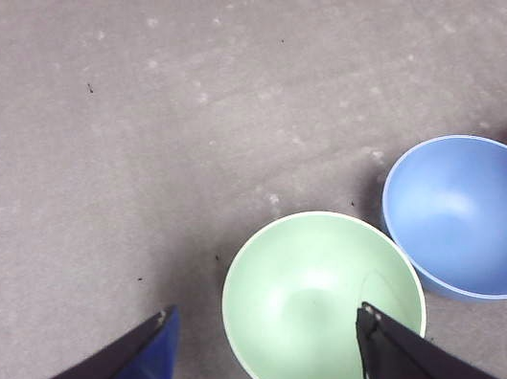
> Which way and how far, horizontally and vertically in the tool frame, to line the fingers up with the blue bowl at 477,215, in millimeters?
right by 204; down by 64
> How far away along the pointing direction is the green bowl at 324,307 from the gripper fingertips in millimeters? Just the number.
228
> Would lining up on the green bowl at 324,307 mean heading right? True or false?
true
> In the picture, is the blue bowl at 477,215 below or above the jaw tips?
above
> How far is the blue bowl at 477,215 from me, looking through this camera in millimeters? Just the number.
427
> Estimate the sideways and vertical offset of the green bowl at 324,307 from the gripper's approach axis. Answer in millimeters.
right by 50; down by 131
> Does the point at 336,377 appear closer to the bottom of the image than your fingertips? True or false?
true
